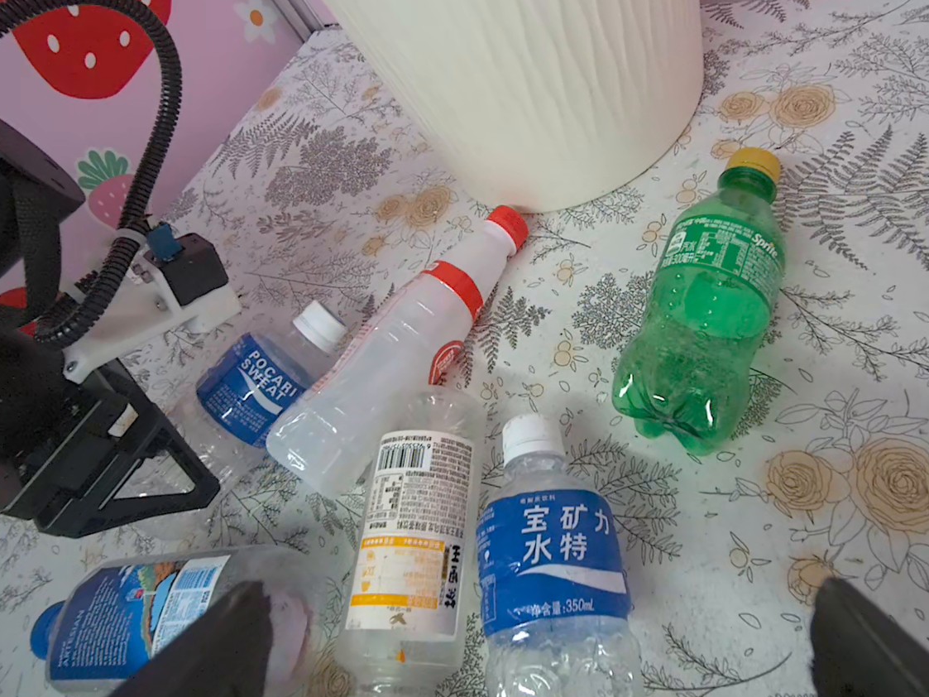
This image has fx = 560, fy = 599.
[request] What about the Pocari Sweat bottle @ (255,390), within 0.14 m of the jaw tips? Answer yes or no.
[reply] no
